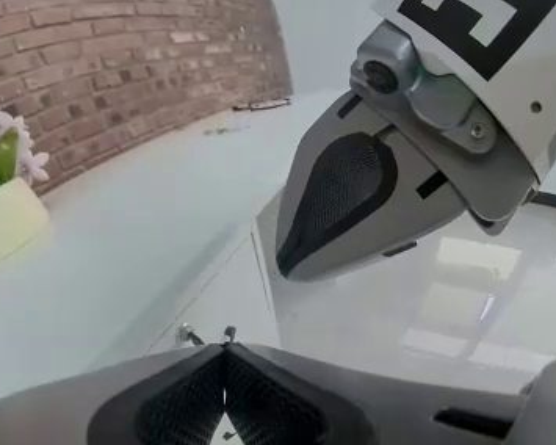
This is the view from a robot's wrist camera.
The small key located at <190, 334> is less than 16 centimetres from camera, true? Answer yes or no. No.
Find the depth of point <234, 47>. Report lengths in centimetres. Around 107.2 centimetres.
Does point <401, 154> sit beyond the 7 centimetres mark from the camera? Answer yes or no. Yes.
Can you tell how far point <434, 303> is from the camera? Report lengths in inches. Close to 36.8 inches.
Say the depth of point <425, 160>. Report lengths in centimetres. About 10.3 centimetres from the camera.
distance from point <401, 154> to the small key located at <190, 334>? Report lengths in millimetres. That's roughly 234 millimetres.
